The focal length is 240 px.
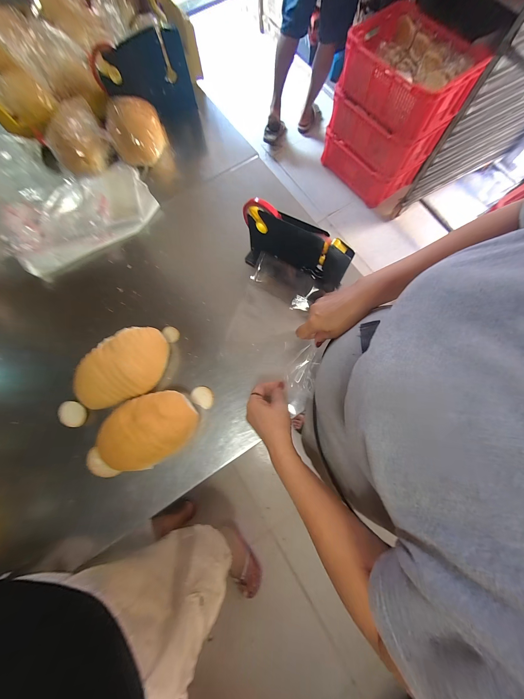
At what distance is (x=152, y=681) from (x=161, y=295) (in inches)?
25.91

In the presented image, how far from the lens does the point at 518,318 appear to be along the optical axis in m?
0.150

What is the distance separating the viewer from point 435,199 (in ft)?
4.451

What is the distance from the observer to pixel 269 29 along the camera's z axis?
159.5 centimetres

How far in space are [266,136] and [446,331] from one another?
1.800 meters

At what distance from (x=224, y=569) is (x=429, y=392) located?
2.637 ft

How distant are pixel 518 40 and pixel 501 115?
0.343 metres

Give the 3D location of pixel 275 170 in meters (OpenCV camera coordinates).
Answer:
(0.082, -1.076, 1.418)

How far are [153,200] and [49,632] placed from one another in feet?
2.550

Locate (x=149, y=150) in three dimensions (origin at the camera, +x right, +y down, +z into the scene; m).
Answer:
(-0.280, -0.497, 0.587)

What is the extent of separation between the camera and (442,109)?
988 mm

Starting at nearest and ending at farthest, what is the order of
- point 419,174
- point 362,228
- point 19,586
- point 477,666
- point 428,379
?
point 477,666
point 428,379
point 19,586
point 419,174
point 362,228

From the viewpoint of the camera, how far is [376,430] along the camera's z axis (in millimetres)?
192

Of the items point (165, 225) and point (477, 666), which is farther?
point (165, 225)

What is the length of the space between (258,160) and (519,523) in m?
0.785

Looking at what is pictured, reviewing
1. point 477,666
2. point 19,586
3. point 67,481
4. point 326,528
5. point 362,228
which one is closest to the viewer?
point 477,666

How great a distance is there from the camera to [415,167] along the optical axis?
50.31 inches

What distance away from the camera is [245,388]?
18.96 inches

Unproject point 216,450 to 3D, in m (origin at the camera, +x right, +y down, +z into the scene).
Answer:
(-0.087, 0.192, 0.448)

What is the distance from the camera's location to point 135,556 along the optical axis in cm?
50.3

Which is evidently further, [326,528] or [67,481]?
[67,481]

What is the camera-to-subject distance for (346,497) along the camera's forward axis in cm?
36.3

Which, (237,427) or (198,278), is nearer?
(237,427)
